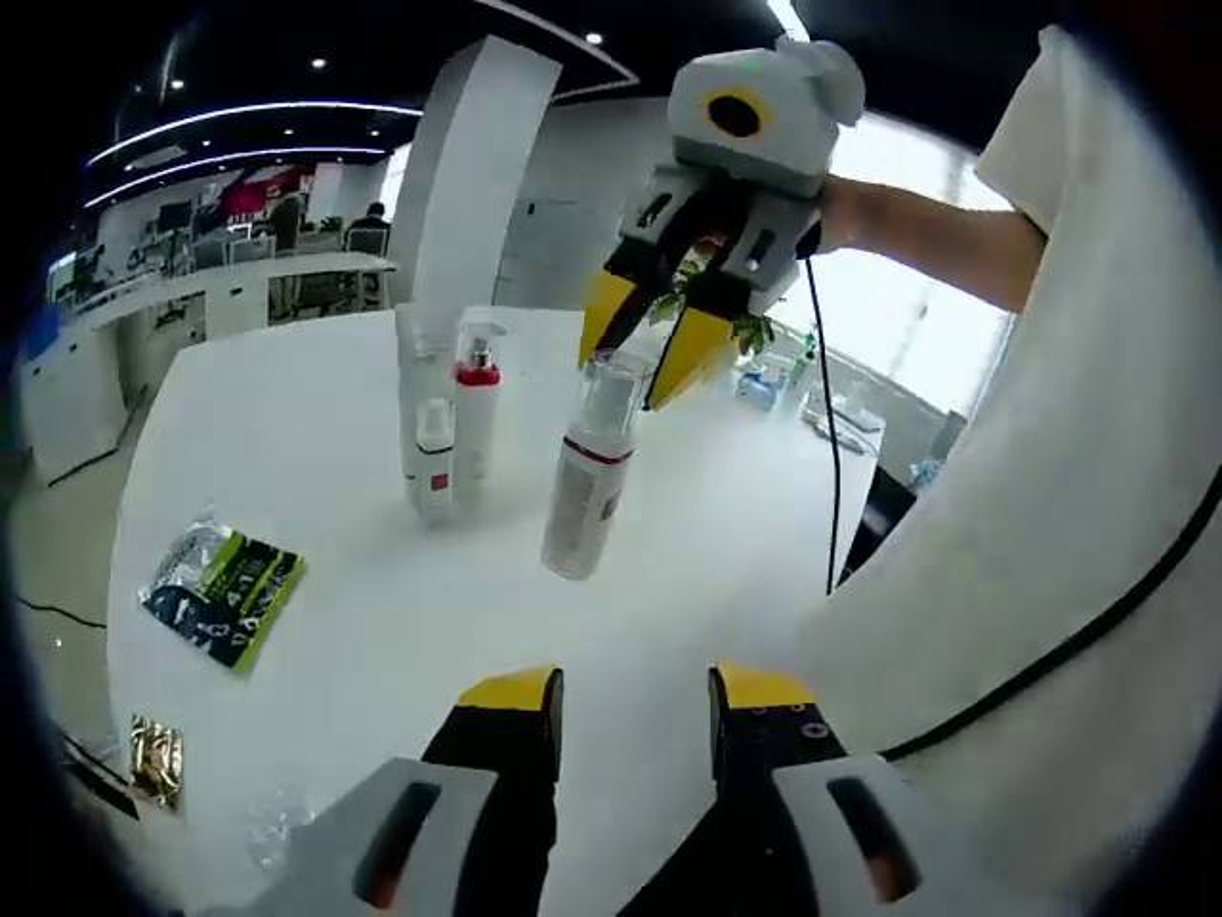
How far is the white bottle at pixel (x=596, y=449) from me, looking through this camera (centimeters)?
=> 17.1 cm
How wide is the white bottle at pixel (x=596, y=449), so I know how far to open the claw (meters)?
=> 0.030 m
